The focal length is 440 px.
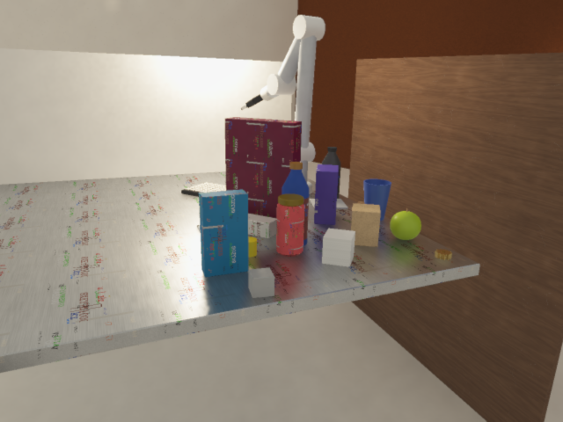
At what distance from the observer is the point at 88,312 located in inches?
30.04

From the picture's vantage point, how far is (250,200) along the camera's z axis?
119.5 cm

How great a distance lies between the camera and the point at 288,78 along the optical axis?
145.9cm

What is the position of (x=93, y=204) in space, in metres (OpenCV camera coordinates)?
(-0.566, -0.020, 1.370)

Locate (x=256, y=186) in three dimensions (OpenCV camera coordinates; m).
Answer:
(-0.066, -0.064, 1.177)

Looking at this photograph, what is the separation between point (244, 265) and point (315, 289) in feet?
0.527

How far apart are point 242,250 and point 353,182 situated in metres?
1.282

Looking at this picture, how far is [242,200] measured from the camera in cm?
87.7

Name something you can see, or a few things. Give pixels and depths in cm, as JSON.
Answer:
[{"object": "box", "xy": [366, 224], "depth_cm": 105.8}, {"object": "block", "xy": [338, 247], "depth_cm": 95.0}, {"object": "cup", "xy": [377, 193], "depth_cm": 123.1}, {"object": "cube", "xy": [261, 282], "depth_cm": 80.9}]

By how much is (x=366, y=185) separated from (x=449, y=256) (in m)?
0.336

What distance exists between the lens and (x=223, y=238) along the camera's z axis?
0.887 metres

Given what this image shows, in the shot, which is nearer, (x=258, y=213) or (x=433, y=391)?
(x=258, y=213)

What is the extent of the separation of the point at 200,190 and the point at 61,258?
1.901 ft

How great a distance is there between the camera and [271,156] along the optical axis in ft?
3.731

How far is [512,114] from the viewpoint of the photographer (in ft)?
4.089

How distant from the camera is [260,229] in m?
1.117

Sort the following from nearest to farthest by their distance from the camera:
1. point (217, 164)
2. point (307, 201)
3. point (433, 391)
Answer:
point (307, 201) → point (433, 391) → point (217, 164)

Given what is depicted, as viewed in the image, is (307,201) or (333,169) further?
(333,169)
